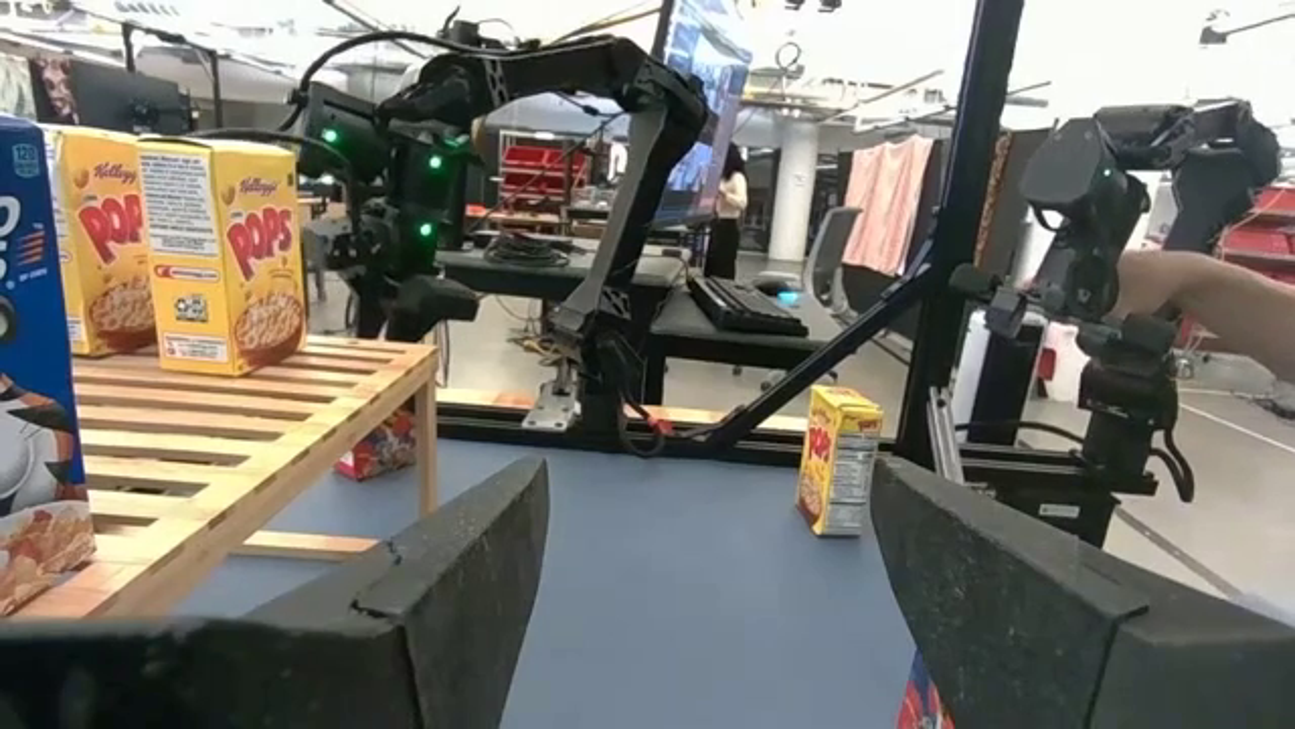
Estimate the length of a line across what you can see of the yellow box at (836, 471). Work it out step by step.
Physical size ≈ 13.0 cm
Opposite edges: (827, 534), (849, 390)
Size in pixels = √((849 - 827)² + (534 - 390)²) = 146 px
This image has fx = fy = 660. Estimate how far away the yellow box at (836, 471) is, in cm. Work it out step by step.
Distance from the camera = focal length × physical size / size in pixels = 660 × 13.0 / 146 = 58.8 cm
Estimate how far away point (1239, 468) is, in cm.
319.9
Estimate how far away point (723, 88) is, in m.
1.260
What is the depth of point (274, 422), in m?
0.303
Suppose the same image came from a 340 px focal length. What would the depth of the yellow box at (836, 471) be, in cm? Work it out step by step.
Distance from the camera = focal length × physical size / size in pixels = 340 × 13.0 / 146 = 30.3 cm
